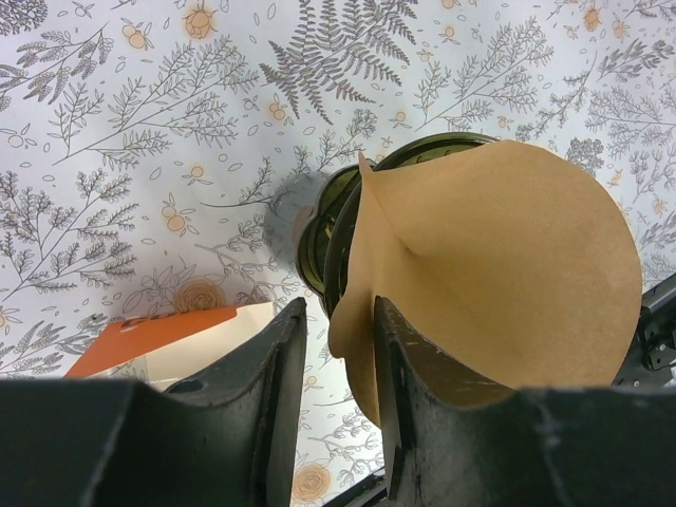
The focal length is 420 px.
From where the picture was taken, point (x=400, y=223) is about 6.4 inches away.
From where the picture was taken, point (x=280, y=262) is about 13.6 inches away.
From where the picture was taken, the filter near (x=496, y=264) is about 6.7 inches away.
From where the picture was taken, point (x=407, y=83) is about 14.1 inches away.
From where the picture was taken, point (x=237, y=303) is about 13.4 inches away.
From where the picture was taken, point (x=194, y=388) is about 2.8 inches away.
